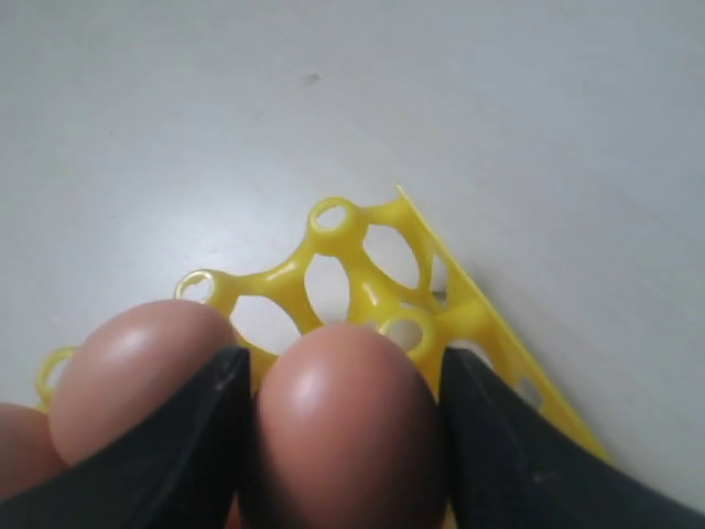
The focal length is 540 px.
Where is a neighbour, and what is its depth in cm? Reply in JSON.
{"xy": [137, 376], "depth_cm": 13.2}
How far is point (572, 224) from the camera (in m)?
0.201
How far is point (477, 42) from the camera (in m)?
0.261
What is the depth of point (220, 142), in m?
0.272
